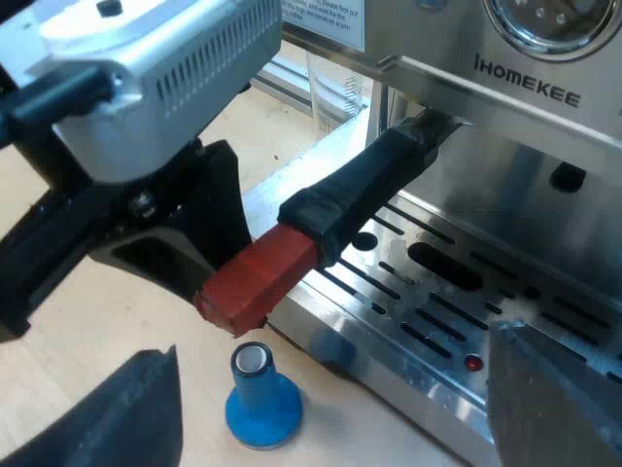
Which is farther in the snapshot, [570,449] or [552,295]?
[552,295]

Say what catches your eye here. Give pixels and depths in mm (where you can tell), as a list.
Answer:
- drip tray [437,292]: 385 mm
- measuring glass [335,92]
- blue tamper [260,399]: 353 mm

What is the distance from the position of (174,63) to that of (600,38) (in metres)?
0.127

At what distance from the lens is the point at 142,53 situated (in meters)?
0.124

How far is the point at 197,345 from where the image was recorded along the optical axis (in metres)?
0.433

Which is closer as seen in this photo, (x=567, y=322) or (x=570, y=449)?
(x=570, y=449)

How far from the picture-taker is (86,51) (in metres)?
0.123

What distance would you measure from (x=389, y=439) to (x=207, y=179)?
234 mm

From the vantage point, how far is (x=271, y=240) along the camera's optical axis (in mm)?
235

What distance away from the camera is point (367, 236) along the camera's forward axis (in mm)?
421

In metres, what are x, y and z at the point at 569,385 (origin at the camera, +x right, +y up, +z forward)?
(0.035, -0.020, 0.085)

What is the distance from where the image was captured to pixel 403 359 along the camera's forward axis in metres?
0.356

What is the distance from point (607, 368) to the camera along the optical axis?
0.341m

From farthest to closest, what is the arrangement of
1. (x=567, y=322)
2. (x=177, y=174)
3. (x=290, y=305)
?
(x=290, y=305) > (x=567, y=322) > (x=177, y=174)

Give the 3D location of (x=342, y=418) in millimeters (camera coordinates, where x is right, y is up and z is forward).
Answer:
(15, -114, 389)

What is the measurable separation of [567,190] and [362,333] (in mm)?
154

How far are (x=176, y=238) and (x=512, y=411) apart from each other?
0.448 feet

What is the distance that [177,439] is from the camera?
0.356 ft
